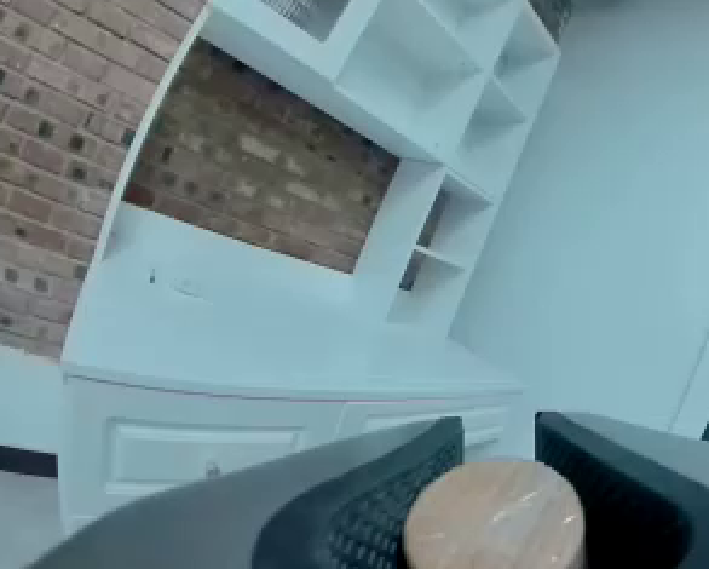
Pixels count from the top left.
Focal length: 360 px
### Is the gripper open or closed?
The gripper is open, with its two fingers apart.

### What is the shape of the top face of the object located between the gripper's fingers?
The top face of the object is round.

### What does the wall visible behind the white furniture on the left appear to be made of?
The wall appears to be made of brick.

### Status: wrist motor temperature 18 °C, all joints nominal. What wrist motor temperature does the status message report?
The status message reports a wrist motor temperature of 18 °C.

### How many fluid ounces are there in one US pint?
16 US fluid ounces.

### How distant is the point at (647, 112) from the white desk seen at (233, 359)?
My estimate is 1527 mm.

